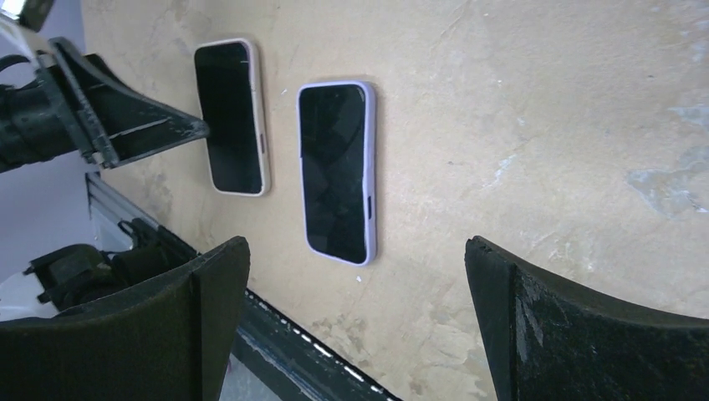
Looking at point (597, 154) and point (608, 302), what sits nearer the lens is point (608, 302).
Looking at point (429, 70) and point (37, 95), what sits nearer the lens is point (429, 70).
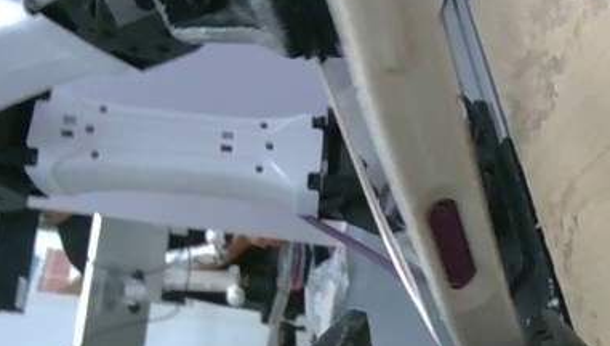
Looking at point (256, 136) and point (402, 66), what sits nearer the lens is point (402, 66).
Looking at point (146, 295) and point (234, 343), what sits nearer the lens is point (146, 295).
